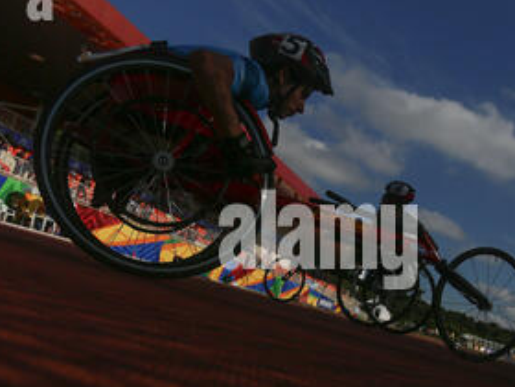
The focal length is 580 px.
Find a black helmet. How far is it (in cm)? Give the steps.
Pixel: (293, 59)
Edges: (252, 39), (331, 85)
Size in pixels = sqrt((331 - 252)**2 + (85 - 39)**2) = 91 px
Physical size ~ 28.6 cm
Distance from the camera = focal length * physical size / size in pixels = 580 * 28.6 / 91 = 182.3 cm
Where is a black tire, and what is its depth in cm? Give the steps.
Pixel: (114, 163)
Edges: (83, 70), (199, 273)
Size in pixels = sqrt((199 - 83)**2 + (273 - 70)**2) = 234 px
Physical size ~ 68.3 cm
Distance from the camera = focal length * physical size / size in pixels = 580 * 68.3 / 234 = 169.3 cm
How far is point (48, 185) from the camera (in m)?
1.647
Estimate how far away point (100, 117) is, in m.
1.689
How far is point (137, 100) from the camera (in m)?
1.622
